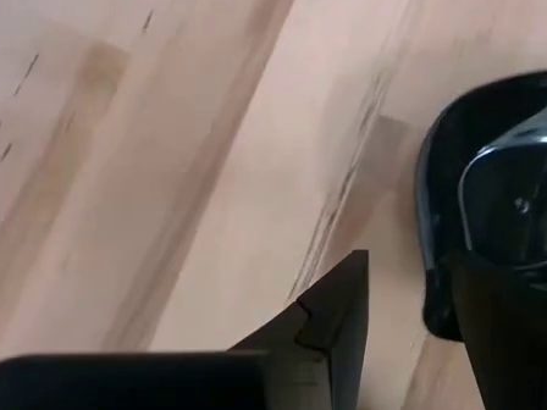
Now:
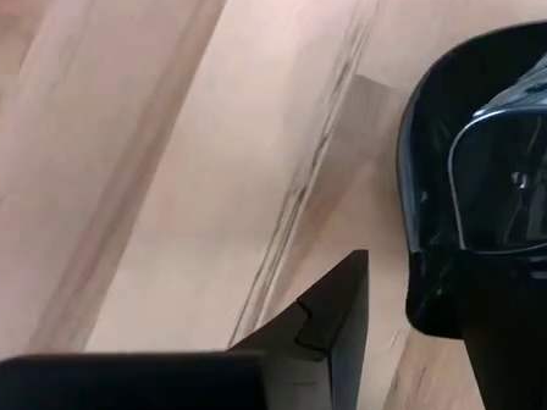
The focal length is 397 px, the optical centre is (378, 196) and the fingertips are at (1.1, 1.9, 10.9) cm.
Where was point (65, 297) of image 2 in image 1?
[135, 302]
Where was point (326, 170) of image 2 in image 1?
[354, 195]
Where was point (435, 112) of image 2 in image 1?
[447, 148]
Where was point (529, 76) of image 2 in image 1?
[526, 120]
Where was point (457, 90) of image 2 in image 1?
[465, 131]
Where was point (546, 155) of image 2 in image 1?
[545, 184]
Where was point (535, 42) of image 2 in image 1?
[531, 89]
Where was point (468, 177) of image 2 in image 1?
[476, 203]
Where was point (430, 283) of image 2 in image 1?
[443, 294]
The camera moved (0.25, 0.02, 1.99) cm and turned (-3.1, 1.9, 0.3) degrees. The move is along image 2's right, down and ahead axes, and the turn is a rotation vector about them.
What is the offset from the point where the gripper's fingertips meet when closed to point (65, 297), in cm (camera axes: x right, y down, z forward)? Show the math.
Match in image 1: (135, 302)
Lens distortion: small
Without the rotation = (135, 302) rotated by (3.1, -1.9, -0.3) degrees = (120, 283)
Shift in x = 120 − 65 = 55 px
Pixels from centre = 120 − 378 = -258 px
Depth = (focal length × move right − pixels from centre × move ahead) ÷ shift = (397 × 0.25 − (-258) × 1.99) ÷ 55 = (99.25 − (-513.42)) ÷ 55 = 612.67 ÷ 55 = 11.1 cm
Right of the camera ≈ -8.9 cm
Down from the camera ≈ 2.9 cm
From the fingertips = (right, down, depth) − fingertips = (-8.9, 2.9, 11.1) − (1.1, 1.9, 10.9) = (-10.0, 1.0, 0.2) cm
Between the fingers? no
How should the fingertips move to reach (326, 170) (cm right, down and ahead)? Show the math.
Match in image 1: (354, 195)
Lens distortion: small
Without the rotation = (354, 195) rotated by (3.1, -1.9, -0.3) degrees = (341, 174)
Shift in x = 341 − 326 = 15 px
Pixels from centre = 341 − 378 = -37 px
Depth = (focal length × move right − pixels from centre × move ahead) ÷ shift = (397 × 0.25 − (-37) × 1.99) ÷ 15 = (99.25 − (-73.63)) ÷ 15 = 172.88 ÷ 15 = 11.5 cm
Right of the camera = (x − centre x) × depth ÷ focal length = (326 − 378) × 11.5 ÷ 397 = -1.5 cm
Down from the camera = (y − centre y) × depth ÷ focal length = (170 − 196) × 11.5 ÷ 397 = -0.8 cm
From the fingertips = (right, down, depth) − fingertips = (-1.5, -0.8, 11.5) − (1.1, 1.9, 10.9) = (-2.6, -2.7, 0.6) cm
Between the fingers? no
